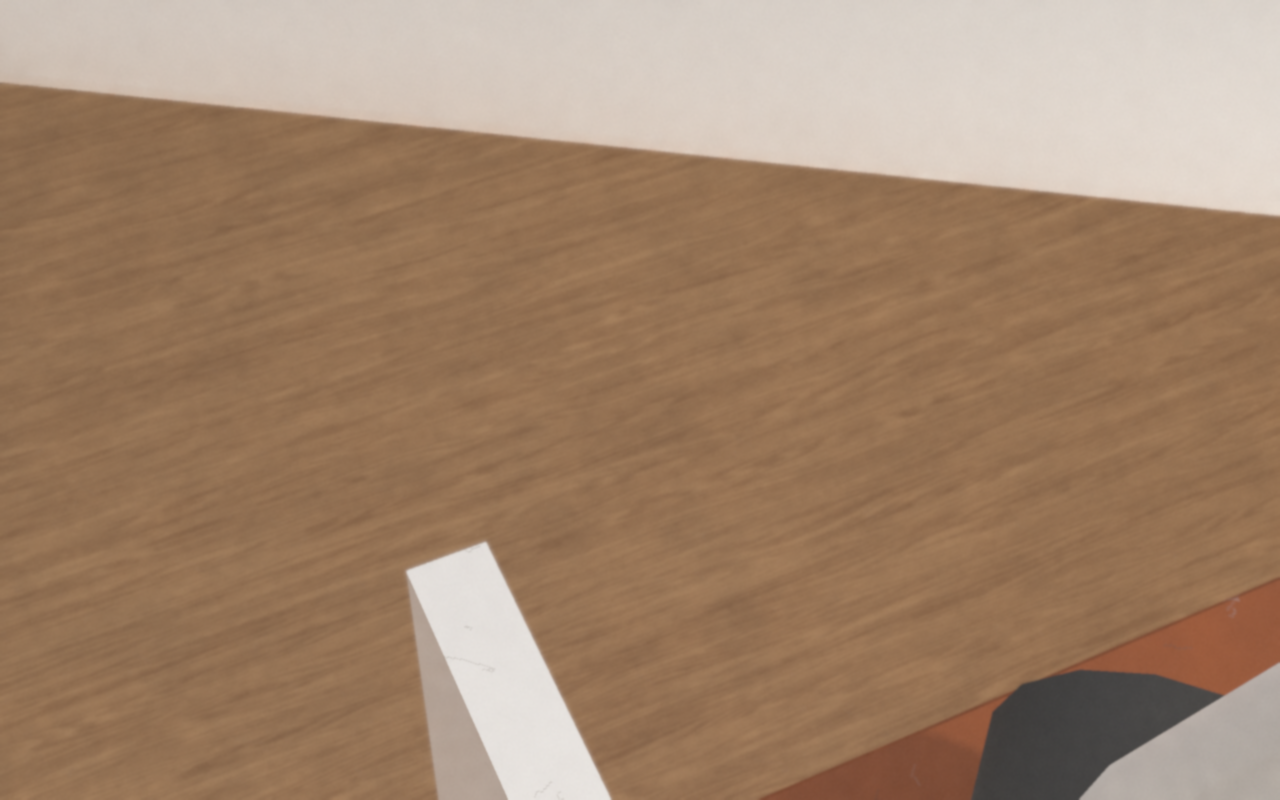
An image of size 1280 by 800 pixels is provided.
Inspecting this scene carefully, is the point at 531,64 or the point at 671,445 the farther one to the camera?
the point at 671,445

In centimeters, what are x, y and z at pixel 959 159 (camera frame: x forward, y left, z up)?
(24.3, -4.5, 3.4)

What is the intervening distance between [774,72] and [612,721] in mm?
1196

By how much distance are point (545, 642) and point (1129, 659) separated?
2.837 ft

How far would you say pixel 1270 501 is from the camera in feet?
5.081

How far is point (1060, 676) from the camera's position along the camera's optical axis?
46.0 centimetres

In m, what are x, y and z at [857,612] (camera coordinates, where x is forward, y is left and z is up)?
(1.465, -0.183, -0.179)

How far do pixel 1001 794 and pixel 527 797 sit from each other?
0.140 metres

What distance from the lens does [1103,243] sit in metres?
1.738

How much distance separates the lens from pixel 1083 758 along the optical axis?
438 mm

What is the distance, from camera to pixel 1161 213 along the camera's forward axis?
176.7 cm

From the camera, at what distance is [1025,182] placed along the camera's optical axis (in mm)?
249

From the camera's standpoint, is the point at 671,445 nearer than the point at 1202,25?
No

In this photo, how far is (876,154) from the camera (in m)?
0.248

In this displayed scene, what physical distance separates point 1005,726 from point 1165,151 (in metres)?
0.270

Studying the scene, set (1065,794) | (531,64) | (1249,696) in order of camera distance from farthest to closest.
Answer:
(1065,794), (1249,696), (531,64)

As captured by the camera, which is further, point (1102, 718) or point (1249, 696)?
point (1102, 718)

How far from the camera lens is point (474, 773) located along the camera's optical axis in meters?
0.410

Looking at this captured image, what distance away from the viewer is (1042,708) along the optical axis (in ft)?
1.502

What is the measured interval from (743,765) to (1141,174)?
3.890ft

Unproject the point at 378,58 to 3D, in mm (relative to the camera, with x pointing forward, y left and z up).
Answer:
(266, 40, 52)

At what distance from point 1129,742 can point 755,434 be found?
1.143 metres

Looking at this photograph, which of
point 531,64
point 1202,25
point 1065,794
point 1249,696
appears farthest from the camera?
point 1065,794
